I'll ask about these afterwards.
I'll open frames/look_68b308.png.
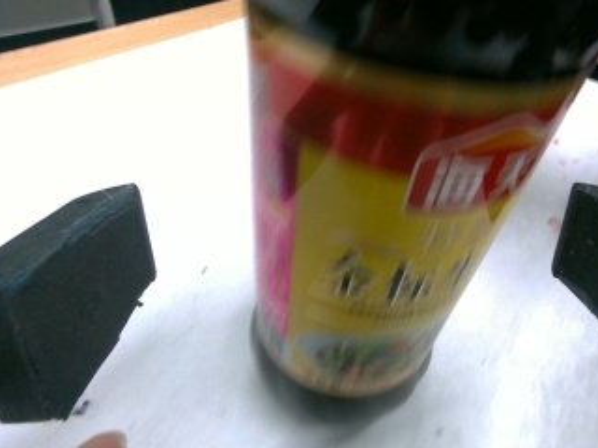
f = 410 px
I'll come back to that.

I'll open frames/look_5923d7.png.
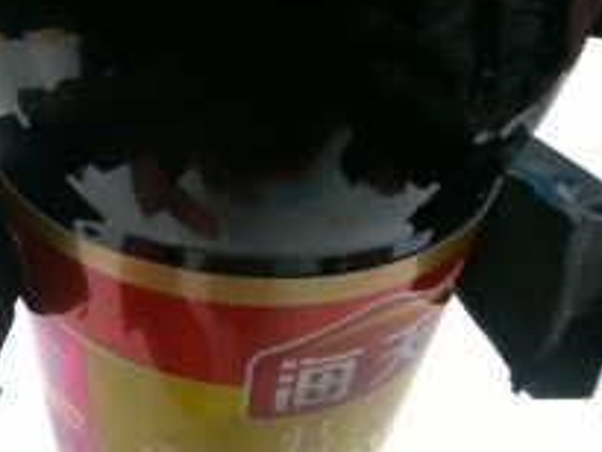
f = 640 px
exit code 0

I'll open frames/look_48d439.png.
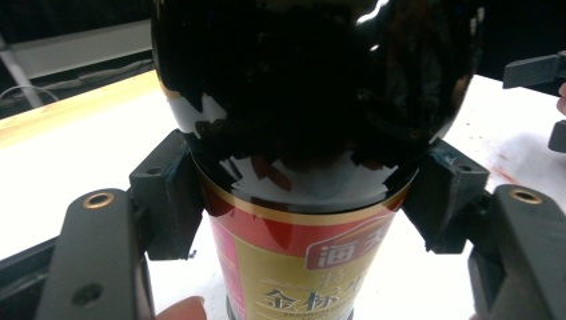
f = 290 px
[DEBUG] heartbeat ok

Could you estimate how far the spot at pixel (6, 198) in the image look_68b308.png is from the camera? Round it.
I'd estimate 24cm.
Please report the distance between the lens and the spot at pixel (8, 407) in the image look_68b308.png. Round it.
Depth: 6cm.
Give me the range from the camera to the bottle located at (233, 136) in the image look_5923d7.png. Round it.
Depth: 6cm.
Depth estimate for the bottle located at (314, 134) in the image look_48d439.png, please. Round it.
6cm or so.
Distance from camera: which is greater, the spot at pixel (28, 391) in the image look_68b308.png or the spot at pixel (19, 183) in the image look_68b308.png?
The spot at pixel (19, 183) in the image look_68b308.png sits farther back.
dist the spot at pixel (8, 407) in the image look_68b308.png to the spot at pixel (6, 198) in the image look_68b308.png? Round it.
21cm or so.
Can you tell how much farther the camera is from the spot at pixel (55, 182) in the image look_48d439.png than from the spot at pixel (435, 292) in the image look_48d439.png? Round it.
By about 6cm.
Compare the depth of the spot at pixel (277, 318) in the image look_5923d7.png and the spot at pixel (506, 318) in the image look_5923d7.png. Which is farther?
The spot at pixel (506, 318) in the image look_5923d7.png, it's more distant.
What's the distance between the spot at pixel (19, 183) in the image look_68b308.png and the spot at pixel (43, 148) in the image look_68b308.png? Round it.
About 5cm, straight-line.
